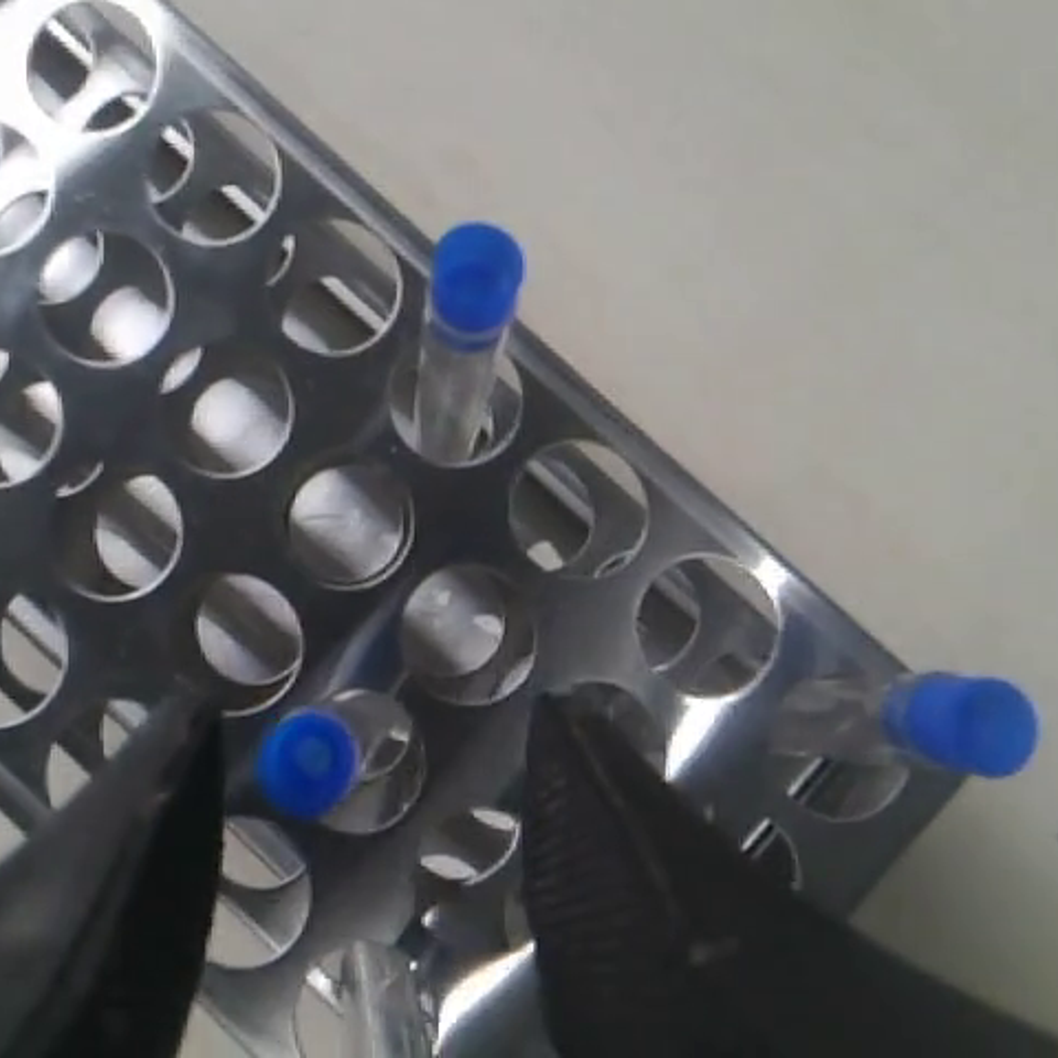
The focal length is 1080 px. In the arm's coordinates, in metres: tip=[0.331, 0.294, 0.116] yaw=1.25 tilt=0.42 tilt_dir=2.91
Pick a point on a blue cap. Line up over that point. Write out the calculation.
Blue cap: pixel (966, 721)
Where the gripper would land: (384, 707)
Gap right in the image ~ 0.069 m
Gap up in the image ~ 0.006 m
Image right, in the arm's axes = (cos(yaw), sin(yaw)) = (cos(1.25), sin(1.25)) = (0.315, 0.949)
Image up, in the arm's axes = (-sin(yaw), cos(yaw)) = (-0.949, 0.315)
Move = gap right * image right + gap up * image up = 0.069 * (0.315, 0.949) + 0.006 * (-0.949, 0.315) = (0.016, 0.067) m
New position = tip + move = (0.331, 0.294) + (0.016, 0.067) = (0.347, 0.361) m
Length of the move = sqrt(0.016**2 + 0.067**2) = 0.069 m
Lined up before moving (within 0.02 m)? 0.069 >= 0.02, so no
